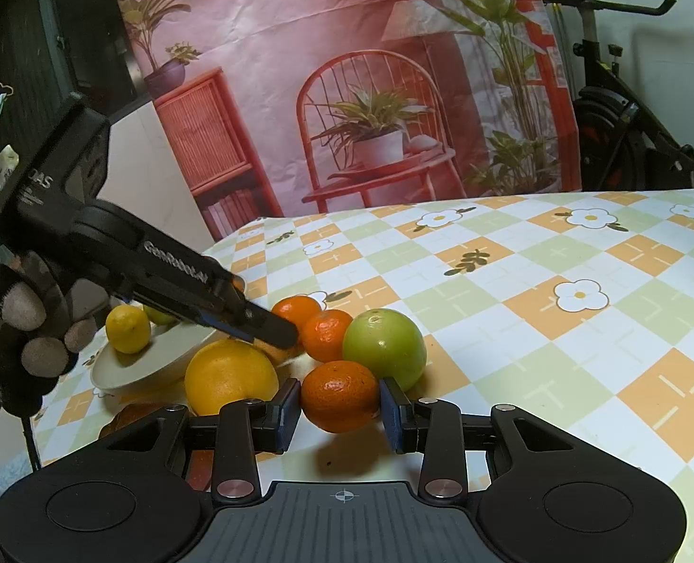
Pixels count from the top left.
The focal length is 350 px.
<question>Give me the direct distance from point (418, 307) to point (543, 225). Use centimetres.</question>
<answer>Around 16.9 cm.</answer>
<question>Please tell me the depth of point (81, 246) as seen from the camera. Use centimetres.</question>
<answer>13.4 cm or so.</answer>
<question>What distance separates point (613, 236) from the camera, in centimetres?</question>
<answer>About 24.8 cm.</answer>
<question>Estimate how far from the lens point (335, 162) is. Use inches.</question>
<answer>It's roughly 36.6 in from the lens.</answer>
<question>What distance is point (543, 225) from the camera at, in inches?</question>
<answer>Approximately 12.3 in.</answer>
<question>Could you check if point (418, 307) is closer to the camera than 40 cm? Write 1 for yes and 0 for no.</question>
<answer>1</answer>
